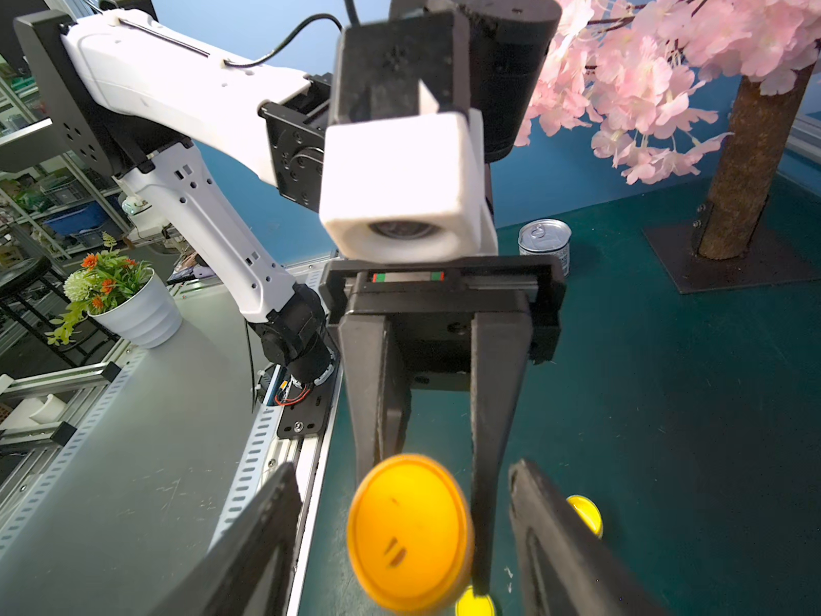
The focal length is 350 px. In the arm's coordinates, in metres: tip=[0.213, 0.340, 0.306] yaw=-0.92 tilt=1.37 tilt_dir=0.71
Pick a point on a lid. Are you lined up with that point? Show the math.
Lid: pixel (409, 527)
Where the gripper would land if it went straight down: (401, 485)
Offset right in the picture: about 0.003 m
Offset up in the picture: about -0.010 m
Picture right, in the arm's axes = (cos(yaw), sin(yaw)) = (cos(-0.92), sin(-0.92)) = (0.606, -0.796)
Picture up, in the arm's axes = (-sin(yaw), cos(yaw)) = (0.796, 0.606)
Move = offset right * picture right + offset up * picture up = 0.003 * (0.606, -0.796) + (-0.010) * (0.796, 0.606) = (-0.006, -0.008) m
Target = tip + move = (0.213, 0.340) + (-0.006, -0.008) = (0.207, 0.332) m
Length of the move = sqrt((-0.006)^2 + (-0.008)^2) = 0.010 m
Lined up (within 0.02 m)? 0.010 < 0.02, so yes
